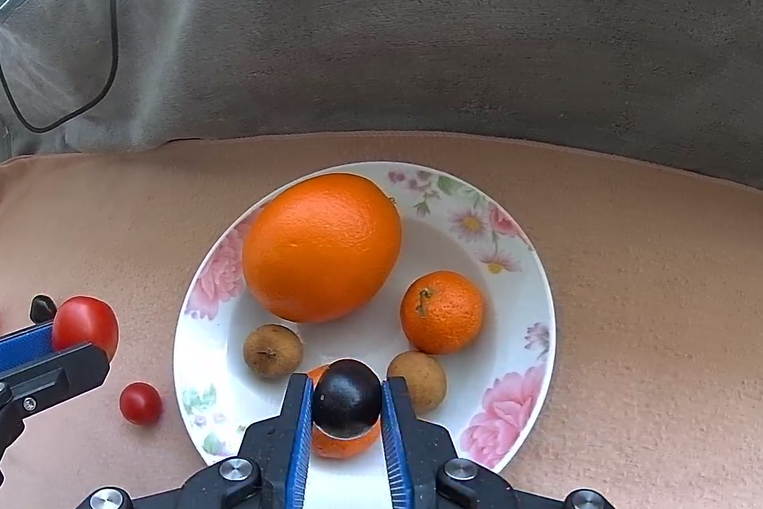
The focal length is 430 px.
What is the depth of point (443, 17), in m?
0.157
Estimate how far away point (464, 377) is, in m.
0.177
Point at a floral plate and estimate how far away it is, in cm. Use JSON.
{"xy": [455, 227], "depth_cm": 20.1}
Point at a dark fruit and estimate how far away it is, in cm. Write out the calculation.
Pixel: (348, 391)
Endpoints: (346, 359), (346, 439)
Span in pixels = 439 - 359 = 80 px
Real span ≈ 2.3 cm
Distance = focal length * real span / span in pixels = 430 * 2.3 / 80 = 12.4 cm
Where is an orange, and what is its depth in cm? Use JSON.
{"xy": [322, 249], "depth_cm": 16.9}
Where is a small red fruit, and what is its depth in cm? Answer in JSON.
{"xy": [142, 406], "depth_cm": 21.1}
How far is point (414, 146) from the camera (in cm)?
24.2
